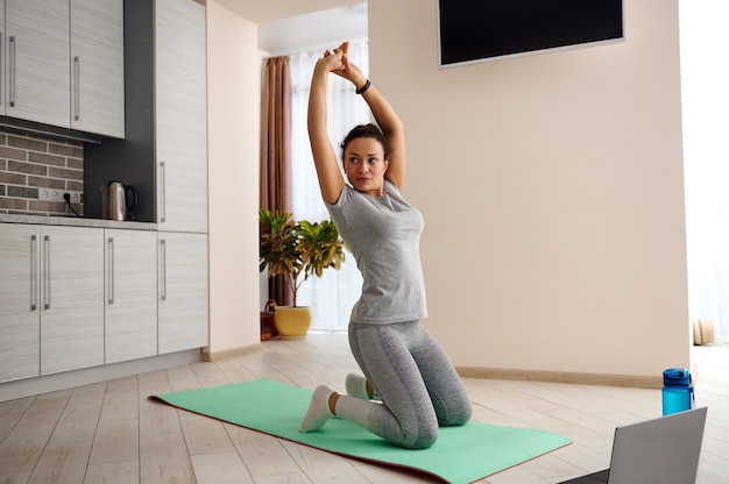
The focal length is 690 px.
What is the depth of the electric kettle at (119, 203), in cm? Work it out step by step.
Opposite edges: (119, 181), (119, 221)
True size ≈ 22.4 cm
Size in pixels = 221 − 181 = 40 px
Depth = focal length × true size ÷ size in pixels = 690 × 22.4 ÷ 40 = 386.4 cm
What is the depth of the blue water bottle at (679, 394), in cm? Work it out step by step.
Opposite edges: (677, 367), (677, 413)
True size ≈ 12.4 cm
Size in pixels = 413 − 367 = 46 px
Depth = focal length × true size ÷ size in pixels = 690 × 12.4 ÷ 46 = 186.0 cm
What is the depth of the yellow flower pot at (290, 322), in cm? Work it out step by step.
Opposite edges: (273, 321), (311, 321)
True size ≈ 31.1 cm
Size in pixels = 311 − 273 = 38 px
Depth = focal length × true size ÷ size in pixels = 690 × 31.1 ÷ 38 = 564.7 cm
